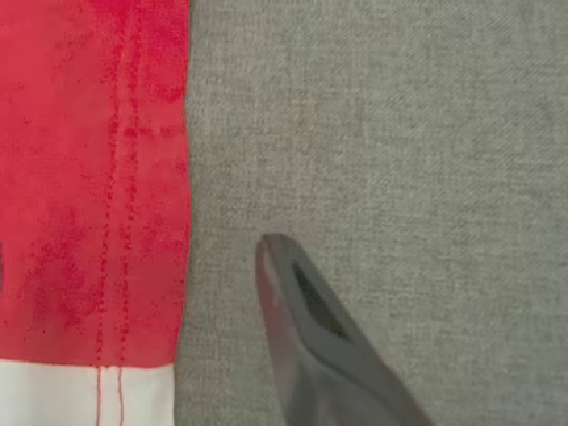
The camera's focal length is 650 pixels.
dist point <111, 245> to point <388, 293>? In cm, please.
6.1 cm
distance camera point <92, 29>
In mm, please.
151 mm
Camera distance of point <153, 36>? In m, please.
0.155 m
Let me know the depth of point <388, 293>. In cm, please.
14.9 cm
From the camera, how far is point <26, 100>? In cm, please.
14.3 cm
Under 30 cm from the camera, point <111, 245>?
yes
